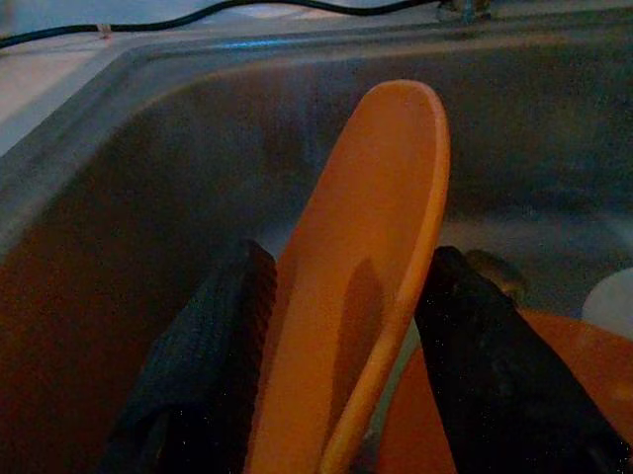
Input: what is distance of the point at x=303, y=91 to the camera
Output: approx. 27.6 centimetres
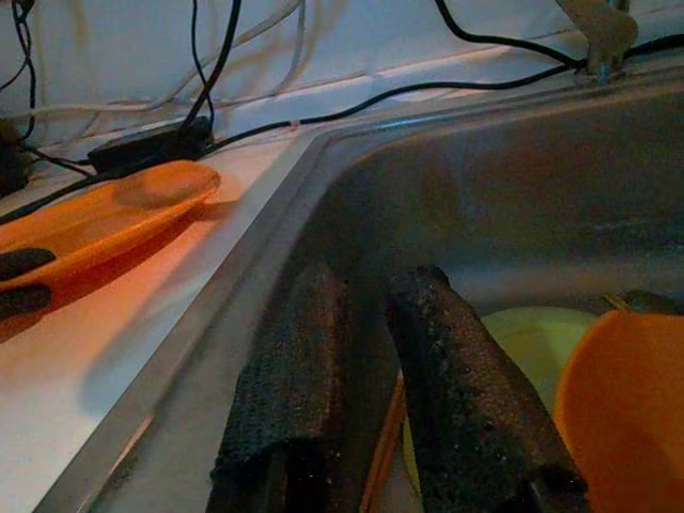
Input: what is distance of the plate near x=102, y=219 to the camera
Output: approx. 34.6 centimetres
